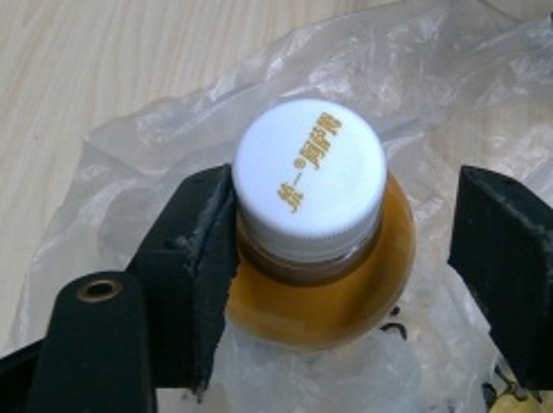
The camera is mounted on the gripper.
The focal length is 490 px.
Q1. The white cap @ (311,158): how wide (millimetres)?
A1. roughly 24 mm

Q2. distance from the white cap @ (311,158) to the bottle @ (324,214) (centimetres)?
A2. roughly 1.0 cm

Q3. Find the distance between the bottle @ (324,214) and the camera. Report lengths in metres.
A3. roughly 0.082 m

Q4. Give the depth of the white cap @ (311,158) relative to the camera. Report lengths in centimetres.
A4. roughly 8.2 cm

